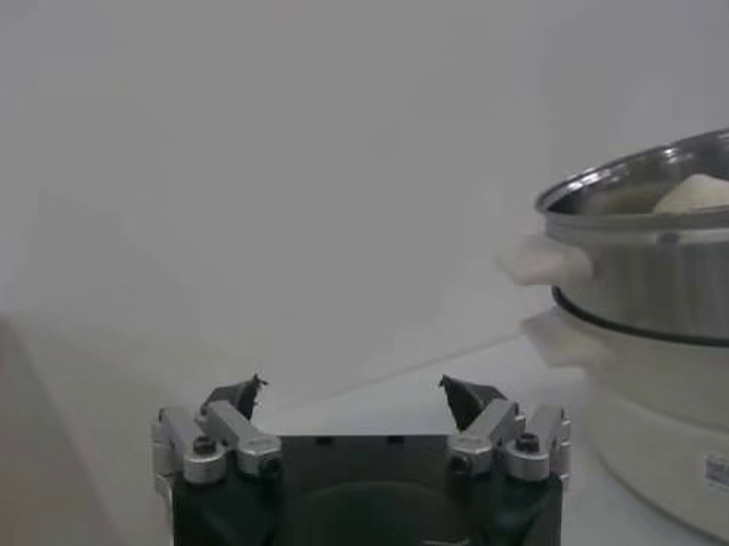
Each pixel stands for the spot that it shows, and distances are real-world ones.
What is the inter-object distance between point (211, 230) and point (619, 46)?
557mm

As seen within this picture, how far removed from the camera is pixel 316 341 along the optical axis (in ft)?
2.154

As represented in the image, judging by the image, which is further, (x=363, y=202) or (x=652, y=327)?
(x=363, y=202)

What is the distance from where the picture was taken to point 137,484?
66.3cm

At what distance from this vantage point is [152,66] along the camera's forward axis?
21.77 inches

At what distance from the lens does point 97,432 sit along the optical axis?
63.7cm

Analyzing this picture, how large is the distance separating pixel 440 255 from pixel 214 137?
323 millimetres

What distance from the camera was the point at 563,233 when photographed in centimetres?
33.3

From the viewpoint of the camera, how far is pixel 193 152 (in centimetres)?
58.0

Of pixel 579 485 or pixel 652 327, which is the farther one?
pixel 579 485

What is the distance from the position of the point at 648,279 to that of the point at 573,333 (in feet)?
0.232

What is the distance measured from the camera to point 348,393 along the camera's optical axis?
66.7 cm

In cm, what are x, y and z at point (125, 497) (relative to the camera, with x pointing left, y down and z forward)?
(34.2, 32.1, 66.5)

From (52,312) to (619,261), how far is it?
2.048ft

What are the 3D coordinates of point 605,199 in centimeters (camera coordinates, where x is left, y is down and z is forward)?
(-20.8, -6.4, 44.4)

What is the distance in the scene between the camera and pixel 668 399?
0.983 feet

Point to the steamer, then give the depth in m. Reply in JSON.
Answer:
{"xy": [680, 281], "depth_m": 0.269}

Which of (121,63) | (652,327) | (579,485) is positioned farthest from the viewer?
(121,63)
